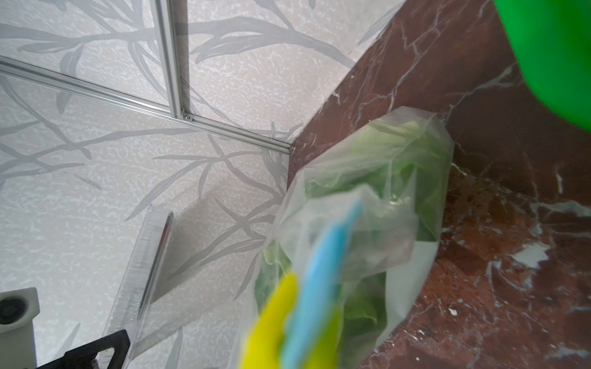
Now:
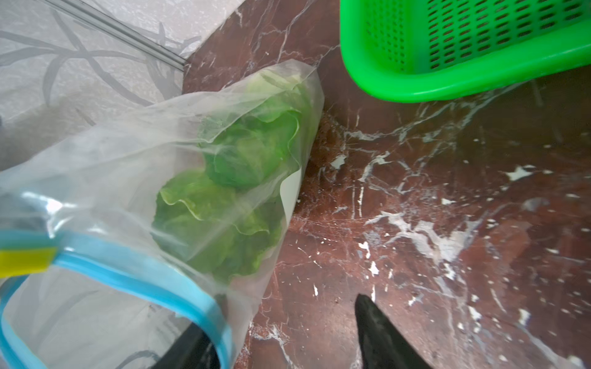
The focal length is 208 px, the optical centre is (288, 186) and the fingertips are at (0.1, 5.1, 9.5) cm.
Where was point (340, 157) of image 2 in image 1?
[534, 247]
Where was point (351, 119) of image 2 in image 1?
[540, 182]
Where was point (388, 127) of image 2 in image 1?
out of view
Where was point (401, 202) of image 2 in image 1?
out of view
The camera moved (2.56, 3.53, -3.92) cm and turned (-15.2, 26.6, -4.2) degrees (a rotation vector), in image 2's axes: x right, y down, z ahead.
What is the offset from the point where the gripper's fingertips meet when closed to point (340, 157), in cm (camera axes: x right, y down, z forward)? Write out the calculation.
Same point in image 1: (534, 247)
Lens distortion: small, but non-square pixels can throw off triangulation
Depth by eye ≈ 26.6 cm
Right of the camera ≈ 6.6 cm
Down from the camera ≈ -3.4 cm
Offset = (right, down, depth) - fingertips = (6.6, -3.4, 26.6) - (0.1, 5.1, 9.5) = (6.5, -8.5, 17.1) cm
Would closing now pinch that exact spot? no
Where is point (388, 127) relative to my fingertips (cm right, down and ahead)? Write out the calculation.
Same point in image 1: out of view, so can't triangulate
Depth by eye ≈ 23.1 cm
Right of the camera ≈ 11.1 cm
Down from the camera ≈ -6.1 cm
Offset = (right, down, depth) - fingertips = (11.1, -6.1, 23.1) - (0.1, 5.1, 9.5) = (11.0, -11.2, 13.6) cm
Would closing now pinch that exact spot? no
